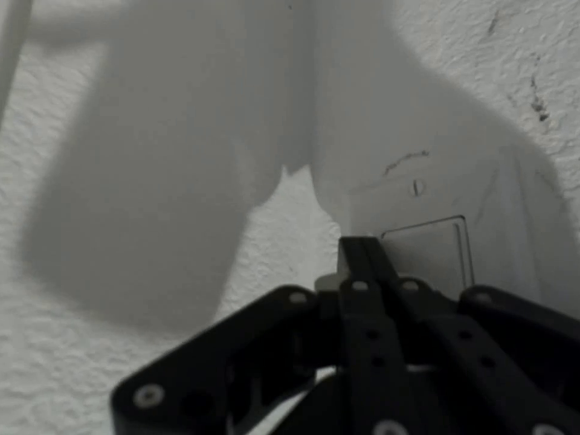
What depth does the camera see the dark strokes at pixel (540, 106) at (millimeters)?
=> Roughly 158 mm
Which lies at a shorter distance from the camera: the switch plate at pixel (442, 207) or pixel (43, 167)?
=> Pixel (43, 167)
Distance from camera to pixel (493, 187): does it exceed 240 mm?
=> No
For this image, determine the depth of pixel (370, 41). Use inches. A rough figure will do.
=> Roughly 9 in
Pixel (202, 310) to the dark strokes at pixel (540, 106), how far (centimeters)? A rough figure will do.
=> Roughly 14 cm
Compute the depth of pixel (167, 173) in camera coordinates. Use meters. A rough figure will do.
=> Roughly 0.16 m
